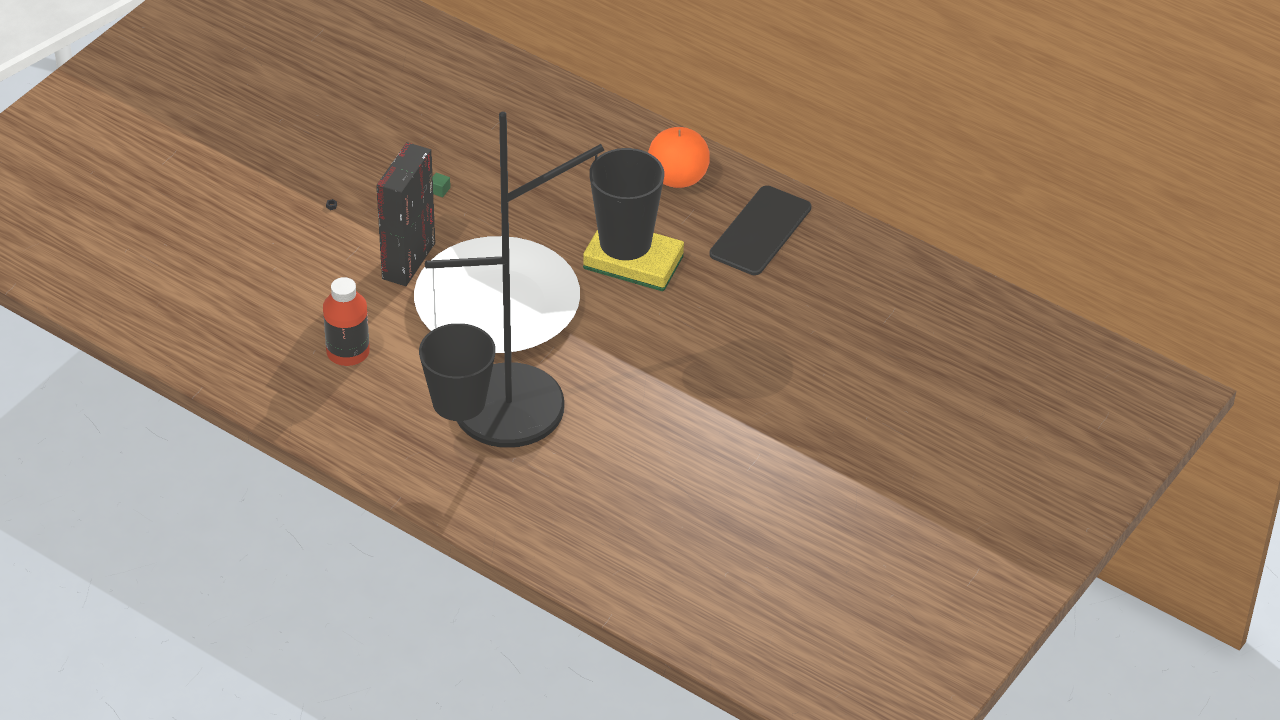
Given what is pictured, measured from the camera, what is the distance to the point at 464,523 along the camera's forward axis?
3810 millimetres

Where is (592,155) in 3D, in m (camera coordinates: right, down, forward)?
(-0.054, -0.234, 3.688)

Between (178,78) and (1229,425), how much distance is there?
1.495m

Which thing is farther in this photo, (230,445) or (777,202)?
(230,445)

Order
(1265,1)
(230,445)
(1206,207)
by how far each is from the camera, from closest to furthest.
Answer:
(1265,1) < (1206,207) < (230,445)

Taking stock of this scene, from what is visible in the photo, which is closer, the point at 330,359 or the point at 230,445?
the point at 330,359

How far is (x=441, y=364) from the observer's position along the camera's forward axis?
382.3cm

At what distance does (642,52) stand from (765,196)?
19.55 inches

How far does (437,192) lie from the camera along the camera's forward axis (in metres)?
4.197

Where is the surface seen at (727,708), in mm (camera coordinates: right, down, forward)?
(99, 394, 3649)

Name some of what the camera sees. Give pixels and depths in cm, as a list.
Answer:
- cube (440,184): 418.7 cm
- plate (480,292): 407.4 cm

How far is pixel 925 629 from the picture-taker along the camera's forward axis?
3.708 metres

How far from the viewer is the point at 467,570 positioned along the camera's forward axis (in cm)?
470.4

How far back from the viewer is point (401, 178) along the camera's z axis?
3.984 m

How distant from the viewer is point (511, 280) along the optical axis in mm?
4090

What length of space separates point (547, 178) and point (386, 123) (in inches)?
26.15

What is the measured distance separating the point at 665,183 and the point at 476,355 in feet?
1.627

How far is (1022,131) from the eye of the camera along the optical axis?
13.946 ft
